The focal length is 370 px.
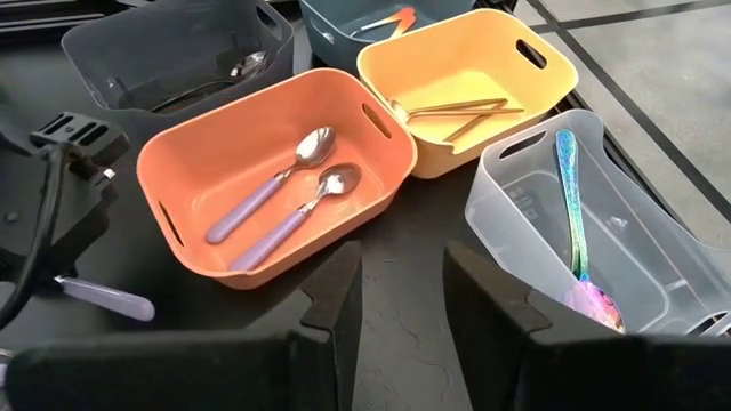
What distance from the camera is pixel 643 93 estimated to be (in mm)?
1746

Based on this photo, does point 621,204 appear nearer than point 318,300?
No

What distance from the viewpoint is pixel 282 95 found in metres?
0.36

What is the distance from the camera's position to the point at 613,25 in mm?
2028

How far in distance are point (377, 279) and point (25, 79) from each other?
48.2cm

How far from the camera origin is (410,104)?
444mm

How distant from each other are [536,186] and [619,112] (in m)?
1.66

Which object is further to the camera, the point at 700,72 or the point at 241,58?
the point at 700,72

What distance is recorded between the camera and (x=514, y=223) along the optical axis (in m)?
0.30

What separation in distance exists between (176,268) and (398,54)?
0.31 metres

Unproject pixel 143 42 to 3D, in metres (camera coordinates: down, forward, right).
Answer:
(-0.183, 0.411, -0.246)

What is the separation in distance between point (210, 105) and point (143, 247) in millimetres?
148

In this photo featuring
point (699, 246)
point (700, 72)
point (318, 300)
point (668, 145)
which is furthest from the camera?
point (700, 72)

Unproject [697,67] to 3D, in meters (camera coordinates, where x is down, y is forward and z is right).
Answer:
(-0.701, 1.863, 1.687)

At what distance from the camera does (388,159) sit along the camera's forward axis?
14.11 inches

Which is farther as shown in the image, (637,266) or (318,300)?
(637,266)

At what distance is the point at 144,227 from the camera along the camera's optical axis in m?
0.35

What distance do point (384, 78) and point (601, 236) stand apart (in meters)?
0.28

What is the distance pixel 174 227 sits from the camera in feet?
1.01

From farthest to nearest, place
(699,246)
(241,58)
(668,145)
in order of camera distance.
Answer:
(668,145) > (241,58) > (699,246)

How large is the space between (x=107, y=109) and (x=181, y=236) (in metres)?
0.16

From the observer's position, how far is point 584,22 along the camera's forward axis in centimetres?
202.8

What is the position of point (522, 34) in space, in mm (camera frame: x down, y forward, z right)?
(-191, 410, 176)
